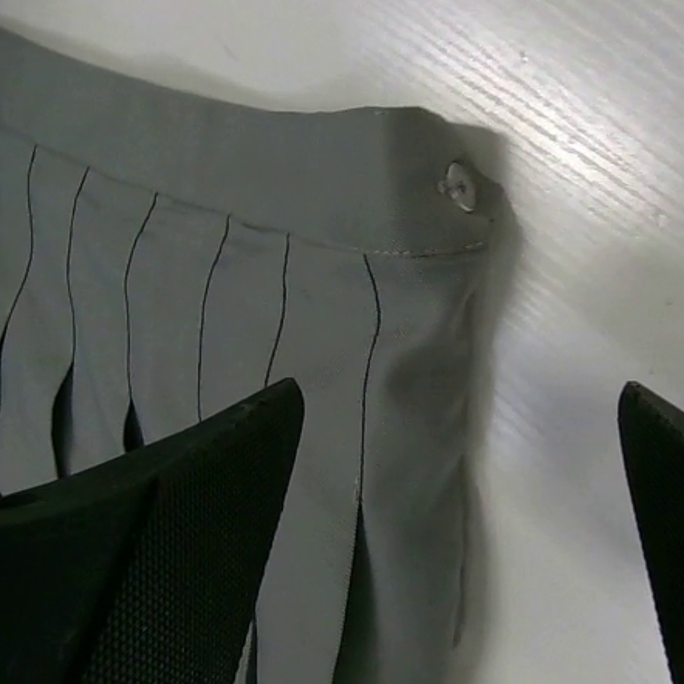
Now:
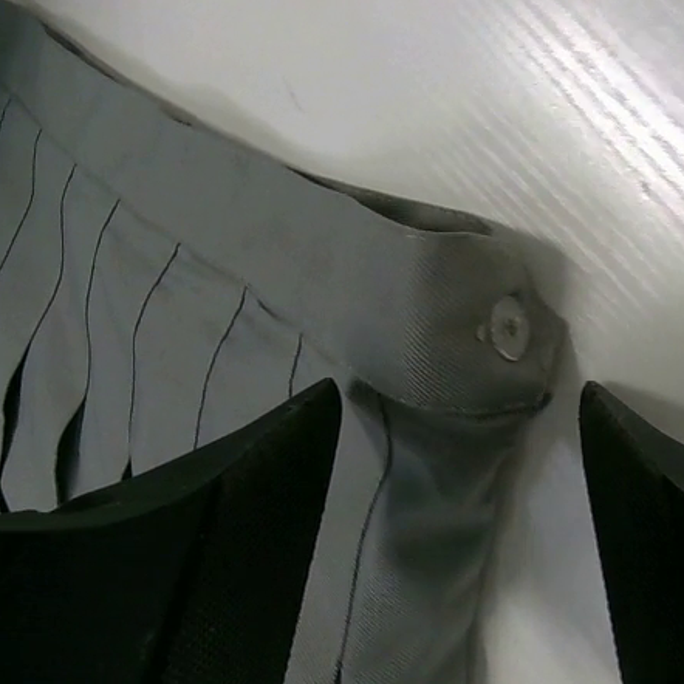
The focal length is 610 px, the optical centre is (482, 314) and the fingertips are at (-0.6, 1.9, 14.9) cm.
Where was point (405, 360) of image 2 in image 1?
[383, 219]
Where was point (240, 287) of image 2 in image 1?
[223, 217]
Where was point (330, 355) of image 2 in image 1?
[316, 241]
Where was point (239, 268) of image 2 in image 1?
[218, 201]
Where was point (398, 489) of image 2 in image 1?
[389, 336]
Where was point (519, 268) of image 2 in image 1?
[460, 143]
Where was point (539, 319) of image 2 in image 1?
[481, 183]
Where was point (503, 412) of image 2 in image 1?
[466, 251]
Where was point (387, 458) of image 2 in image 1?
[377, 317]
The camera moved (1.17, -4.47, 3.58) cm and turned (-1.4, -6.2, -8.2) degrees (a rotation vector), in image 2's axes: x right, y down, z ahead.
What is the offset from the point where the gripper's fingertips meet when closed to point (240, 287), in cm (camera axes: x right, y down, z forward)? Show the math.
Match in image 1: (223, 217)
Lens distortion: small
With the camera's turn undone = (223, 217) rotated by (1.4, 6.2, 8.2) degrees = (313, 175)
Parallax in y = 175 − 287 = -112 px
Pixels from centre = 175 − 314 = -139 px
Depth = (focal length × move down − pixels from centre × move ahead) ÷ parallax = (610 × (-4.47) − (-139) × 3.58) ÷ (-112) = (-2726.7 − (-497.62)) ÷ (-112) = -2229.08 ÷ (-112) = 19.9 cm
Right of the camera = (x − centre x) × depth ÷ focal length = (240 − 482) × 19.9 ÷ 610 = -7.9 cm
Down from the camera = (y − centre y) × depth ÷ focal length = (287 − 314) × 19.9 ÷ 610 = -0.9 cm
From the fingertips = (right, down, depth) − fingertips = (-7.9, -0.9, 19.9) − (-0.6, 1.9, 14.9) = (-7.3, -2.8, 5.0) cm
Is that point where the fingertips would close? no
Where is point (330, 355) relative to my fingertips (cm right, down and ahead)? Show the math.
Match in image 1: (316, 241)
Lens distortion: small
With the camera's turn undone = (316, 241) rotated by (1.4, 6.2, 8.2) degrees = (397, 210)
Parallax in y = 210 − 355 = -145 px
Pixels from centre = 210 − 314 = -104 px
Depth = (focal length × move down − pixels from centre × move ahead) ÷ parallax = (610 × (-4.47) − (-104) × 3.58) ÷ (-145) = (-2726.7 − (-372.32)) ÷ (-145) = -2354.38 ÷ (-145) = 16.2 cm
Right of the camera = (x − centre x) × depth ÷ focal length = (330 − 482) × 16.2 ÷ 610 = -4.0 cm
Down from the camera = (y − centre y) × depth ÷ focal length = (355 − 314) × 16.2 ÷ 610 = 1.1 cm
From the fingertips = (right, down, depth) − fingertips = (-4.0, 1.1, 16.2) − (-0.6, 1.9, 14.9) = (-3.4, -0.8, 1.3) cm
Is that point where the fingertips would close? maybe
